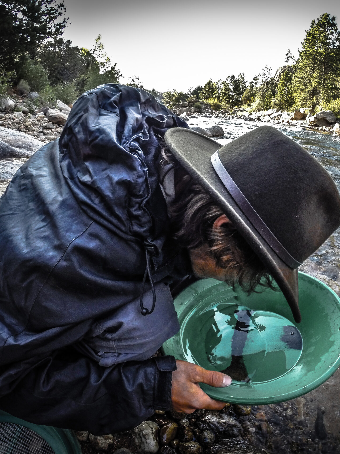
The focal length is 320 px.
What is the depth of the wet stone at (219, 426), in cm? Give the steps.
Edges: (201, 418), (239, 435)
Physical size ≈ 18.5 cm
Apparent size = √((239 - 201)² + (435 - 418)²) = 42 px
Distance = focal length · physical size / apparent size = 320 · 18.5 / 42 = 141.0 cm
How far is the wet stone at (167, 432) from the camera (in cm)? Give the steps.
Edges: (168, 423), (168, 444)
Physical size ≈ 9.0 cm
Apparent size = 444 - 423 = 21 px
Distance = focal length · physical size / apparent size = 320 · 9.0 / 21 = 137.1 cm
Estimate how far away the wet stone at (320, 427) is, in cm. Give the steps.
Edges: (318, 411), (322, 440)
Physical size ≈ 13.5 cm
Apparent size = √((322 - 318)² + (440 - 411)²) = 29 px
Distance = focal length · physical size / apparent size = 320 · 13.5 / 29 = 149.0 cm
